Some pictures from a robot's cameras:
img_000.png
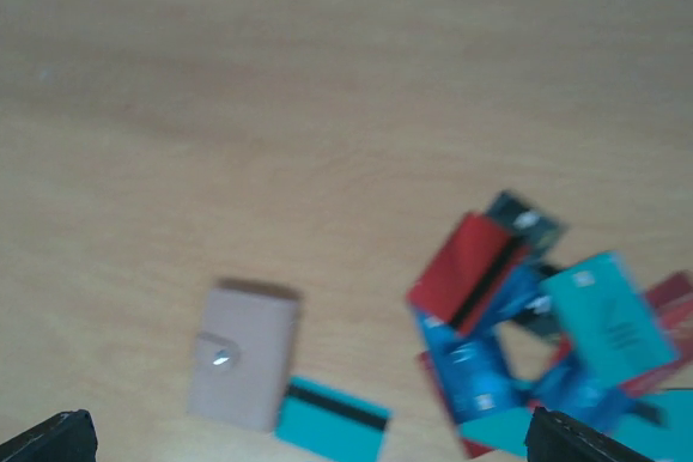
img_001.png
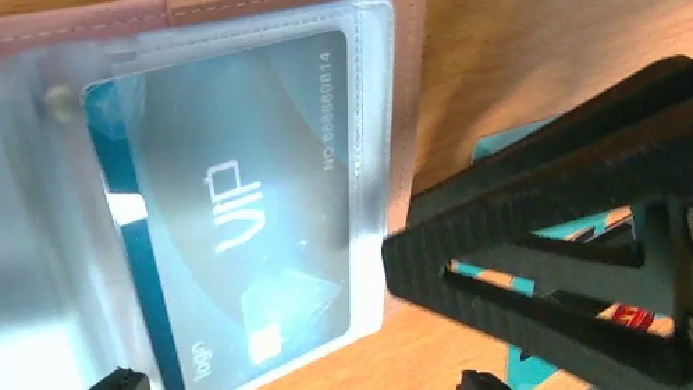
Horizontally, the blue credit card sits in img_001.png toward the left.
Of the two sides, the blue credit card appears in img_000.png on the right.
